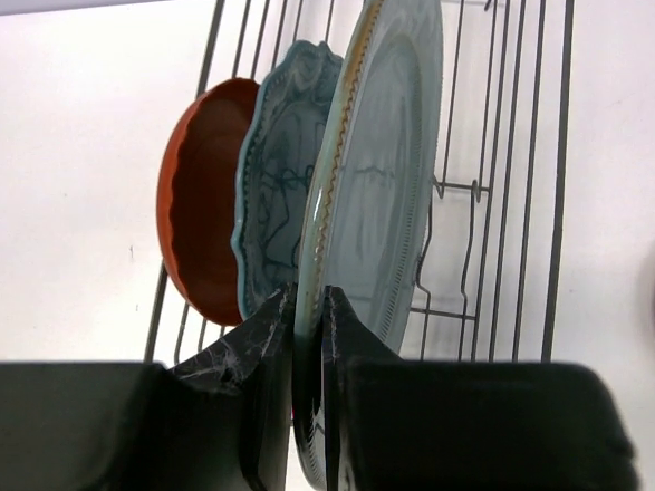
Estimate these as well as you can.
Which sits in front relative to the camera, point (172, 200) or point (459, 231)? Point (172, 200).
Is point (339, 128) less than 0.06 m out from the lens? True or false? False.
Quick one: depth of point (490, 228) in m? 0.387 m.
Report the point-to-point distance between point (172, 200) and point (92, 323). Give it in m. 0.231 m.
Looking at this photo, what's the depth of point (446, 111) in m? 0.406 m.
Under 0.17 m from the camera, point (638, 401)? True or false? False.
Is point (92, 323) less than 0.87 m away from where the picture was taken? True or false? True.
